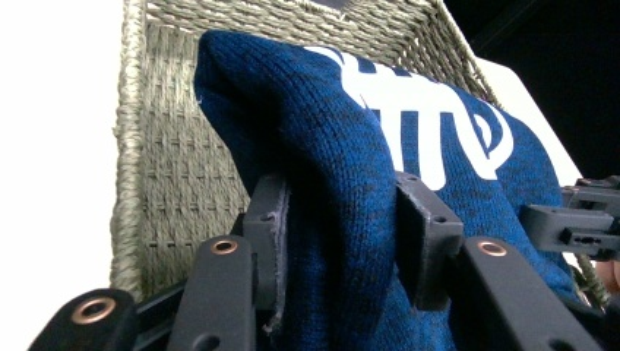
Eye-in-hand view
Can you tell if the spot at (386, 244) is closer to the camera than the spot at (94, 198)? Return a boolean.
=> True
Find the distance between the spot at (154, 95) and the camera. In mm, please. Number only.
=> 244
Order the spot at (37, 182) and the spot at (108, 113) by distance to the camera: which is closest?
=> spot at (37, 182)
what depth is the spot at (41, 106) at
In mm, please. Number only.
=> 208
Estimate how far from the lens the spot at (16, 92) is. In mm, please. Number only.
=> 205
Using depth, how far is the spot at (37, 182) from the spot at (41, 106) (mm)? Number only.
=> 55
